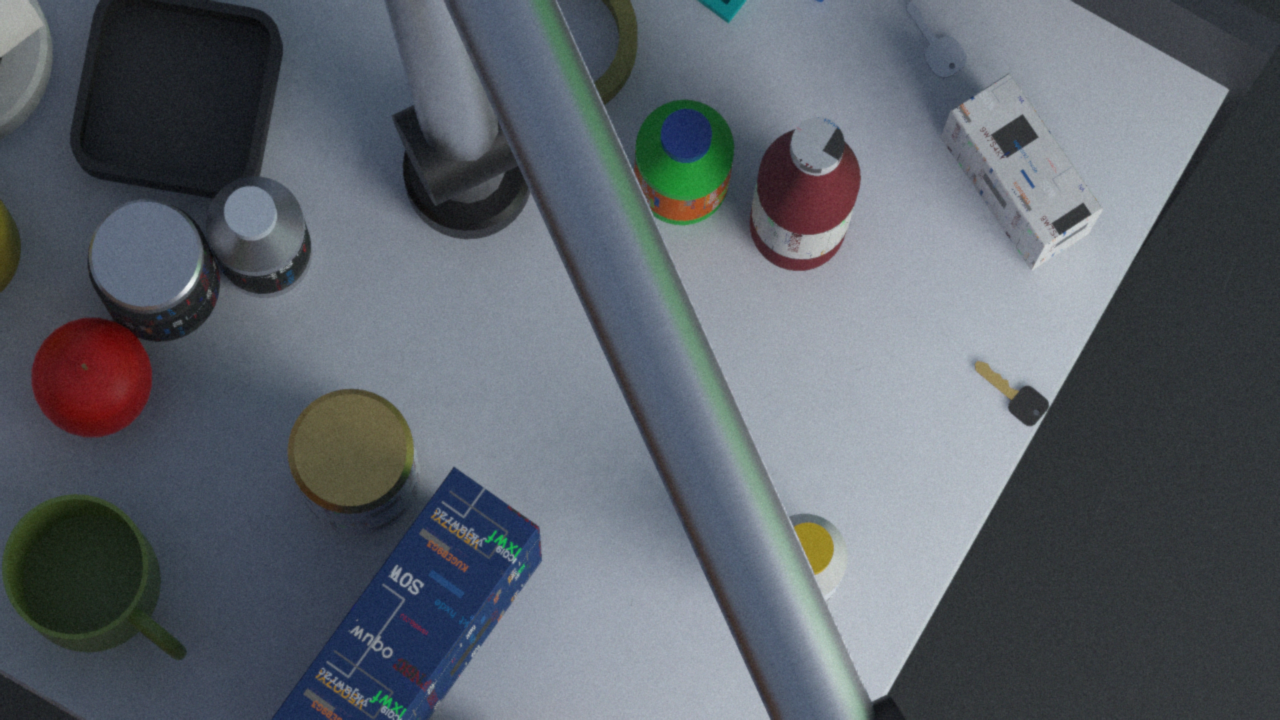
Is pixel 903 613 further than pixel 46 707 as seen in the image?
No

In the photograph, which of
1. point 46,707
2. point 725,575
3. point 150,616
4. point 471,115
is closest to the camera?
point 725,575

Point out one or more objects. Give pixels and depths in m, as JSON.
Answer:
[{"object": "box", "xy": [1020, 171], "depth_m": 2.596}, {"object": "tray", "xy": [176, 94], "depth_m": 2.674}]

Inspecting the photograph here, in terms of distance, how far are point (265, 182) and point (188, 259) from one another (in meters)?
0.07

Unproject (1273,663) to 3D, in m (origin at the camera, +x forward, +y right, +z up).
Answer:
(3.282, 0.480, -0.230)

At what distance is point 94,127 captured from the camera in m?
2.67

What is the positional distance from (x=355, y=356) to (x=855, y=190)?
33.9cm

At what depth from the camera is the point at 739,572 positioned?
196.9 cm

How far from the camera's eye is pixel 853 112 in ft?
8.79

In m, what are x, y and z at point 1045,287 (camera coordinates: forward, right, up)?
(2.664, 0.249, 0.045)

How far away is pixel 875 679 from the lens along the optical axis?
2.62 meters

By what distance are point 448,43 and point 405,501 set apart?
1.176ft

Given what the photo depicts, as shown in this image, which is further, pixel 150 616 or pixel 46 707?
pixel 46 707

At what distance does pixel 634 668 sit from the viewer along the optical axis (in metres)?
2.62

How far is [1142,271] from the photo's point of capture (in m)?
3.33

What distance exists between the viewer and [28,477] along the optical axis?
2.64m

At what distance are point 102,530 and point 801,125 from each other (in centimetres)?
51.4

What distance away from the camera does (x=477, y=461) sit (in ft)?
8.67
